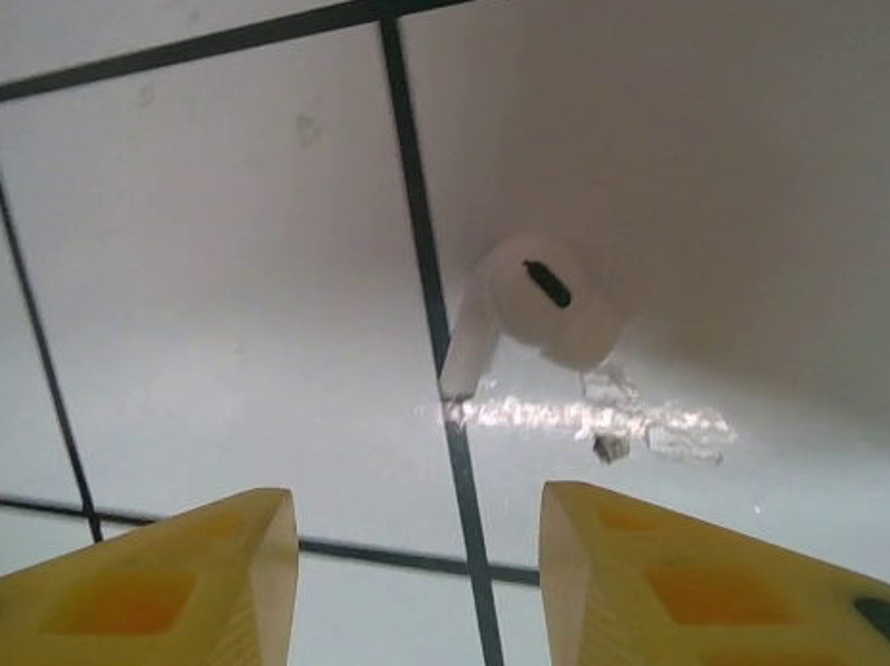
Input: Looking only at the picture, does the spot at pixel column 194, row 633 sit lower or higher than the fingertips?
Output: Lower
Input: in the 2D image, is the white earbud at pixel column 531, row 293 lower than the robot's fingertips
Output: No
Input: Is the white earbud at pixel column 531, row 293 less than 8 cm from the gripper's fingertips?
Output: Yes
